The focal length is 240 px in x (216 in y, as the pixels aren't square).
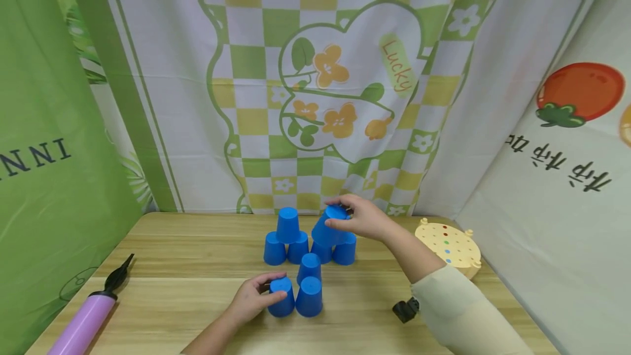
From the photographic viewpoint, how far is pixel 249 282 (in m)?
0.47

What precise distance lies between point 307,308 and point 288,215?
215 mm

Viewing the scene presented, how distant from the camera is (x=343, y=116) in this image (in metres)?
0.57

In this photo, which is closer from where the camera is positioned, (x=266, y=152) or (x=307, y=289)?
(x=307, y=289)

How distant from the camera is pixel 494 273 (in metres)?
0.63

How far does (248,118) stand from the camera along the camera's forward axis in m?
0.58

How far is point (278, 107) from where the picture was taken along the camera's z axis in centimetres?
56.6

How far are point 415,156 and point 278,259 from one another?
18.77 inches

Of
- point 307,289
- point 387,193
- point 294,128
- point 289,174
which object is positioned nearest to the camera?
point 307,289

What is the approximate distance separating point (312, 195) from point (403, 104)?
0.37m

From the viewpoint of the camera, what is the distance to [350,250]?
2.010ft

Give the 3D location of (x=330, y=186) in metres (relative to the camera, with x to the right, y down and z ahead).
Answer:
(0.056, 0.029, 0.694)

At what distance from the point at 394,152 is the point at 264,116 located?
359mm

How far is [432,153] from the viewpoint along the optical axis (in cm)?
65.9

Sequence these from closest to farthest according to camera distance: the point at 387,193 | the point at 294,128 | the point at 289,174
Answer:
the point at 294,128, the point at 289,174, the point at 387,193

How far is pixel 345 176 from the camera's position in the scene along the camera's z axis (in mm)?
664

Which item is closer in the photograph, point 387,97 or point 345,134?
point 387,97

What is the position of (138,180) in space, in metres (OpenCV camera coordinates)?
(-0.522, 0.010, 0.720)

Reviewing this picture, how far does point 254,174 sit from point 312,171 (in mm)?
164

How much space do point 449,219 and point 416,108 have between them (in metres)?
0.46

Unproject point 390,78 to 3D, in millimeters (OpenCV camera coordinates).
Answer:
(168, -235, 509)

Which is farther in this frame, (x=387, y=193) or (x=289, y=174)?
(x=387, y=193)

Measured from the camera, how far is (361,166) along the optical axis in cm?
67.0
